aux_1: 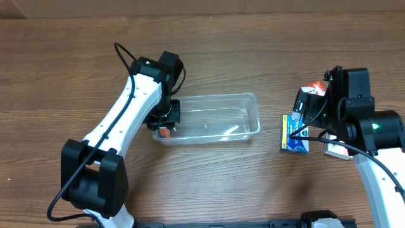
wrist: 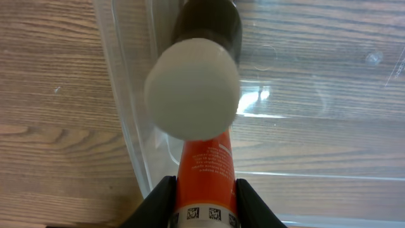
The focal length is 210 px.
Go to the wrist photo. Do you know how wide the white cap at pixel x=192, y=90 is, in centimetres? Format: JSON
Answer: {"value_cm": 2.6}
